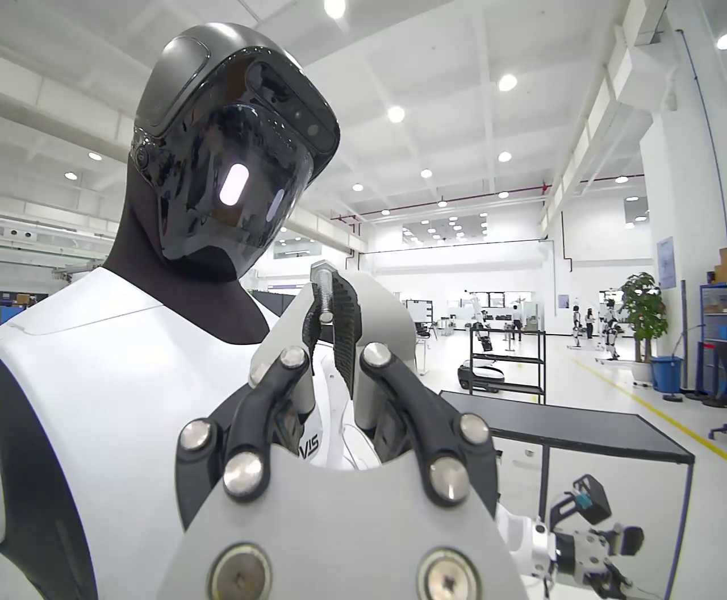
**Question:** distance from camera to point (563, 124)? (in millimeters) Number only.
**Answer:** 4356

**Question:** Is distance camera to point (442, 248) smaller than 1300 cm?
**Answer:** Yes.

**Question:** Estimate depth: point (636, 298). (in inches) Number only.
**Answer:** 149.3

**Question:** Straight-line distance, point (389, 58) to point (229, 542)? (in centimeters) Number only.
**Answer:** 436.6

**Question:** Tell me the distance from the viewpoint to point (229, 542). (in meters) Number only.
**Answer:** 0.047

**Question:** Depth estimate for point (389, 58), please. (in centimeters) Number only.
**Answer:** 327.9

